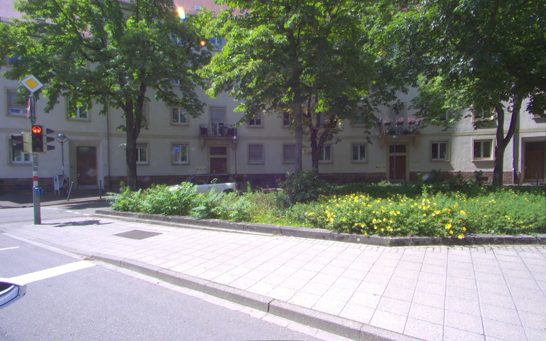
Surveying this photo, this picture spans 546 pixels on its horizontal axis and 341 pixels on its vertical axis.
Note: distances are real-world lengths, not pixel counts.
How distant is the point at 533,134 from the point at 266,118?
66.1 feet

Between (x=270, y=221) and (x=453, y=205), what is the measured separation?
12.9 ft

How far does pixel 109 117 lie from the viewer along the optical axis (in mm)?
20485

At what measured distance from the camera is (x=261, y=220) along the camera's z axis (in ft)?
22.5

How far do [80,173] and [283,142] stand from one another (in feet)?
51.3

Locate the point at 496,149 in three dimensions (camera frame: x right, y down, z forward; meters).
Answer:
(17.23, -1.93, 21.56)

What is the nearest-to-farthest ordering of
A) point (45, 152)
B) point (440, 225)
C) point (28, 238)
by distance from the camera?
point (440, 225)
point (28, 238)
point (45, 152)

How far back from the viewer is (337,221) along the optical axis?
5.56 metres

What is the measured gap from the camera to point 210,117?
76.0 ft

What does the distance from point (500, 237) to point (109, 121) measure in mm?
22894

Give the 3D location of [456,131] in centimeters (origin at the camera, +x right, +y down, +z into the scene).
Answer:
(1474, -337, 2247)

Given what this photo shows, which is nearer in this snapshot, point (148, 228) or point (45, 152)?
point (148, 228)

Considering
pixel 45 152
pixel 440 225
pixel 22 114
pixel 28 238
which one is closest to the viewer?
pixel 440 225

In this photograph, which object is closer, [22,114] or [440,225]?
[440,225]

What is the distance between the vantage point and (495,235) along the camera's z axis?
482cm

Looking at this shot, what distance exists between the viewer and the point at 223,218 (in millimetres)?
7489

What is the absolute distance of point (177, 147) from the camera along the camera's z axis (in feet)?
75.3

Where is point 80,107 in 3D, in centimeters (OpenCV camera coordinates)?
(-1369, -468, 1982)

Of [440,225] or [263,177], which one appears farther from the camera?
[263,177]

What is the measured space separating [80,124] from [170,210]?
1600cm

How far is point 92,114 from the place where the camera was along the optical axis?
20.1m

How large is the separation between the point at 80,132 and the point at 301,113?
701 inches

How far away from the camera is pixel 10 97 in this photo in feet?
58.3
